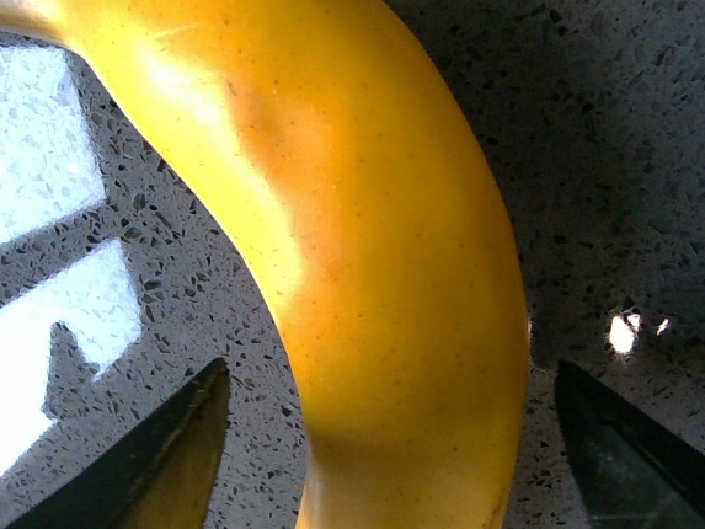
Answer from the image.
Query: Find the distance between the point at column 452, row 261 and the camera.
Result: Depth: 6 cm.
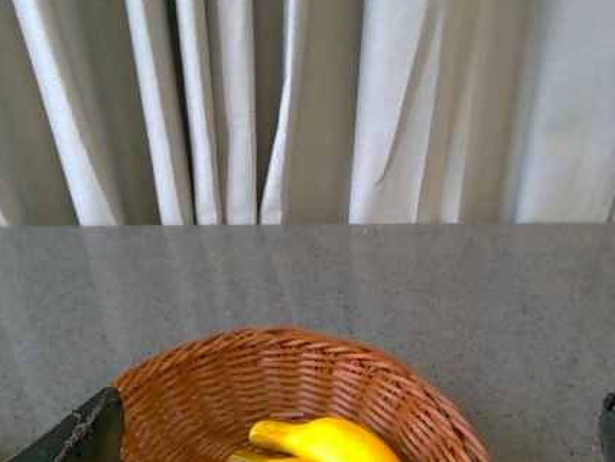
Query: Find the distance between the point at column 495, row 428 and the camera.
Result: Depth: 38 cm.
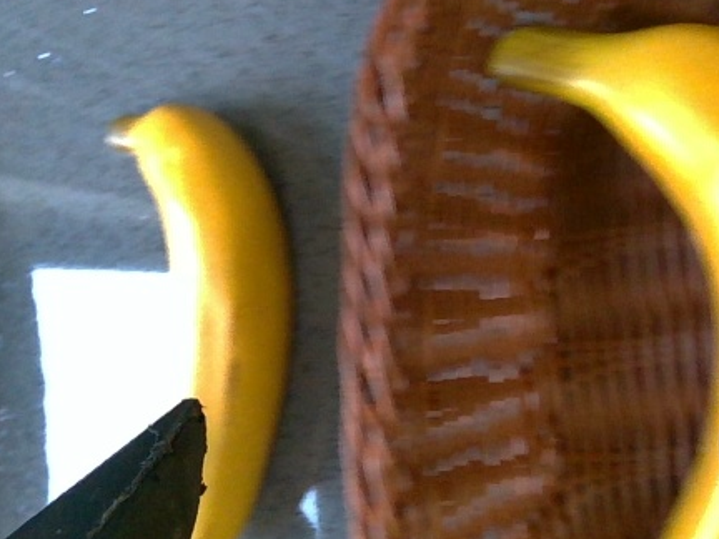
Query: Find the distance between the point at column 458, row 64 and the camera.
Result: Depth: 17 cm.
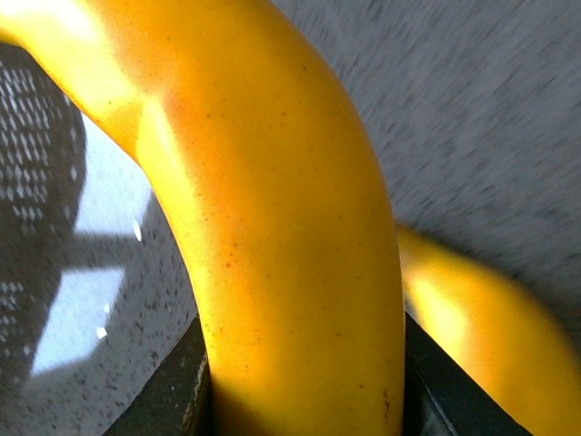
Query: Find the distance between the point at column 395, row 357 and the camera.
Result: Depth: 7 cm.
